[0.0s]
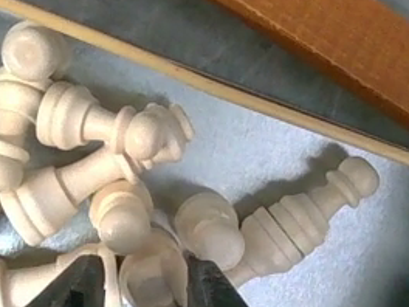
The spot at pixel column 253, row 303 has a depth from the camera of 0.19 m.
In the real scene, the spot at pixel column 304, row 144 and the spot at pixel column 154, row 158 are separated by 0.05 m, point to point.
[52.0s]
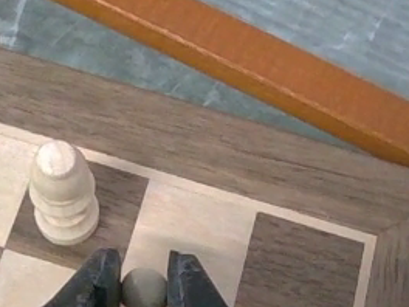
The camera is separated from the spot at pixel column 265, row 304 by 0.18 m.
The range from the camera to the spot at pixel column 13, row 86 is 0.19 m.
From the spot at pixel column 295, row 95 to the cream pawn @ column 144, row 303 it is 0.08 m.
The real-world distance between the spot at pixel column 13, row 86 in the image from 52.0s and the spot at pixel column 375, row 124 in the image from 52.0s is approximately 0.11 m.
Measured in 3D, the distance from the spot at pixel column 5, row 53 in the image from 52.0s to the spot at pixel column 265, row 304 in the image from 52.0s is 0.10 m.
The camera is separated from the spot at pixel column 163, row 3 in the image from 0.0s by 0.17 m.
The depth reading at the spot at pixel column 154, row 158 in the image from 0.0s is 0.16 m.
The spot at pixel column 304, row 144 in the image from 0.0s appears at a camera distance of 0.18 m.
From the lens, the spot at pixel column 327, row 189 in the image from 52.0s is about 0.19 m away.
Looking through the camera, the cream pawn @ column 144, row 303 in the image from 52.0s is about 0.16 m away.
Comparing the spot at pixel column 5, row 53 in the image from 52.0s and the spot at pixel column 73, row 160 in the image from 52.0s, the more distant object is the spot at pixel column 5, row 53 in the image from 52.0s.
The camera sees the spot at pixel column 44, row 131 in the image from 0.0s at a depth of 0.15 m.
